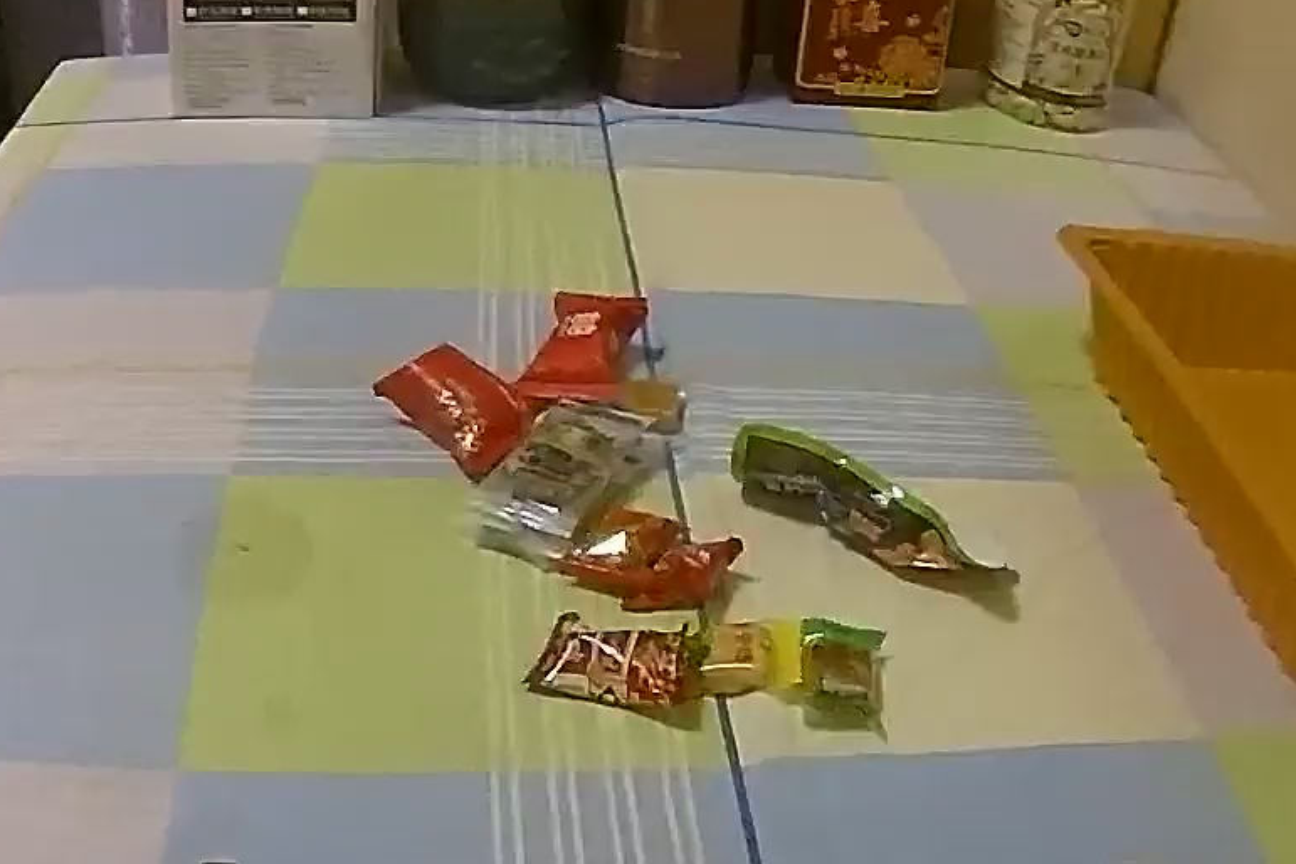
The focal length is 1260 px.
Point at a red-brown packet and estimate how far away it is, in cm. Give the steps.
Pixel: (439, 390)
Opposite edges: (410, 360), (510, 451)
Apparent size = sqrt((510 - 410)^2 + (451 - 360)^2) = 135 px
Actual size ≈ 5.5 cm
Distance from the camera = focal length * actual size / apparent size = 1260 * 5.5 / 135 = 51.3 cm
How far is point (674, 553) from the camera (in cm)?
44.4
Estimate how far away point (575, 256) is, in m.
0.627
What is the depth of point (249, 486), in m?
0.469
